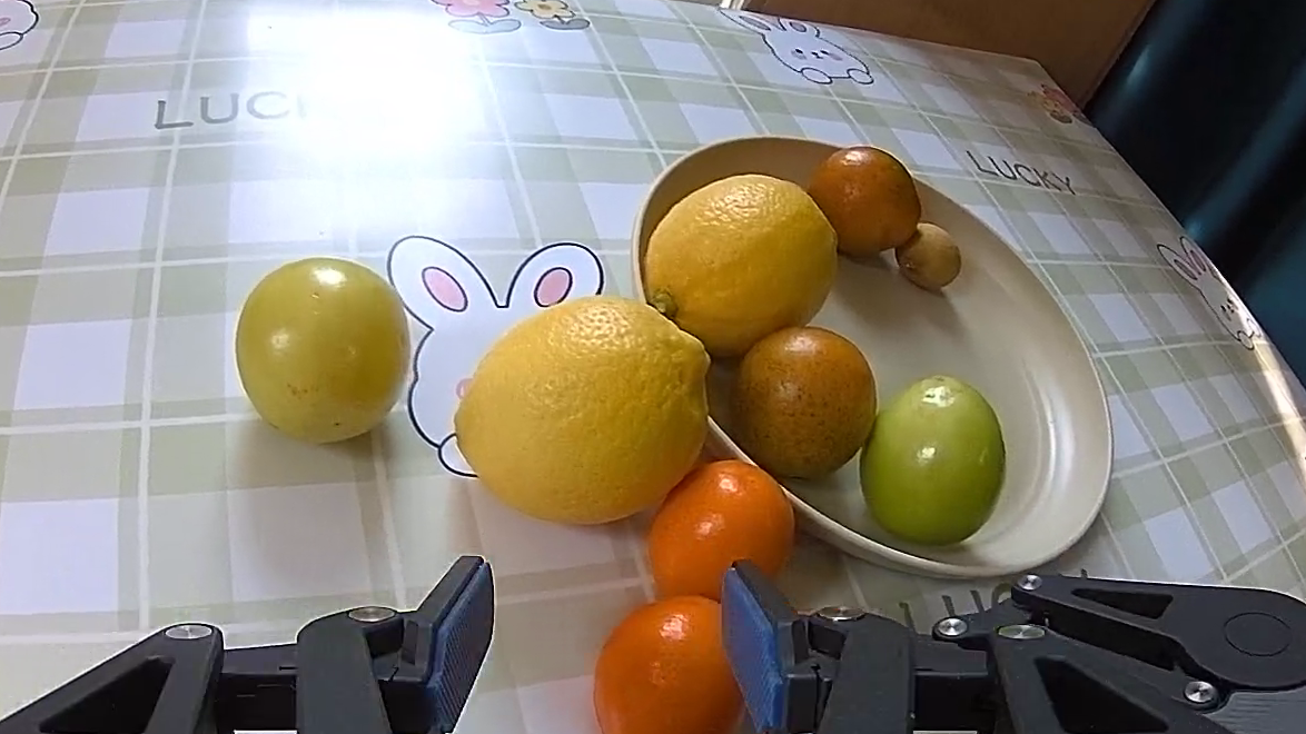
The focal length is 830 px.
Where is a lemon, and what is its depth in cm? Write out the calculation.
Pixel: (579, 419)
Endpoints: (518, 509), (656, 313)
Apparent span = sqrt((656 - 518)^2 + (509 - 313)^2) = 240 px
Actual span ≈ 5.7 cm
Distance = focal length * actual span / apparent span = 830 * 5.7 / 240 = 19.7 cm
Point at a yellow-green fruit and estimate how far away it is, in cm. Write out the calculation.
Pixel: (319, 329)
Endpoints: (322, 258), (322, 443)
Apparent span = 443 - 258 = 185 px
Actual span ≈ 4.6 cm
Distance = focal length * actual span / apparent span = 830 * 4.6 / 185 = 20.6 cm
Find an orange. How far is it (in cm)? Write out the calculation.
Pixel: (728, 511)
Endpoints: (647, 551), (790, 507)
Apparent span = sqrt((790 - 647)^2 + (551 - 507)^2) = 150 px
Actual span ≈ 3.7 cm
Distance = focal length * actual span / apparent span = 830 * 3.7 / 150 = 20.5 cm
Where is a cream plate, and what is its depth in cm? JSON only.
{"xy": [993, 329], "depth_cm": 32.0}
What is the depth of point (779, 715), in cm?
10.3
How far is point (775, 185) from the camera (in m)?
0.25
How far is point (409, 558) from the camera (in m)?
0.20
